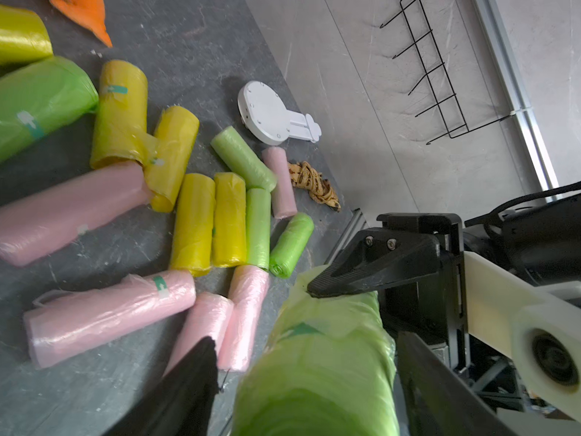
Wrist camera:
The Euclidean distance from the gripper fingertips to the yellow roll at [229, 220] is 30.1 cm.
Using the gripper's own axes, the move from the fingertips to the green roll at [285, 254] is 4.2 cm left, 18.3 cm down and 31.2 cm forward.
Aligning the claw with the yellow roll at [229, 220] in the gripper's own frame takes 11.8 cm left and 8.9 cm down.
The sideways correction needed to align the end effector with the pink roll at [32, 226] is 24.4 cm left.
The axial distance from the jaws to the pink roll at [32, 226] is 12.7 cm.
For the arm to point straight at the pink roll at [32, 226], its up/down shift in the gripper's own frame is 2.2 cm down.
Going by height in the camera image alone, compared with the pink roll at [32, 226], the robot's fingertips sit lower.
